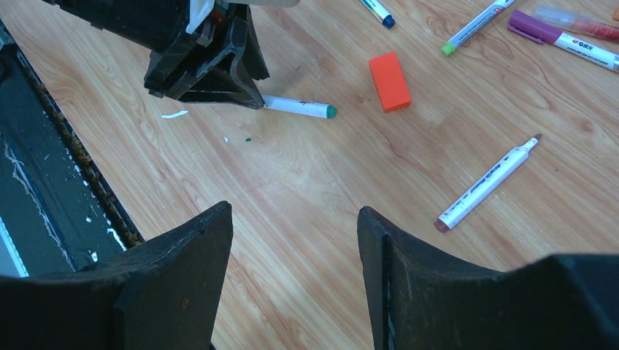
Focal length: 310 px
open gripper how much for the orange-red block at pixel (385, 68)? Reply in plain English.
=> Around 0.025m, I'd say.
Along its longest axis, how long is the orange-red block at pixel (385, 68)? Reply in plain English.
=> 0.052m.
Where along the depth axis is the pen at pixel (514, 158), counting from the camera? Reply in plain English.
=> Estimated at 0.248m.
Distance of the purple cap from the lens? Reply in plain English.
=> The camera is 0.260m from the purple cap.
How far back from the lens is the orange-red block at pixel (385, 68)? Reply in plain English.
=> I'd say 0.281m.
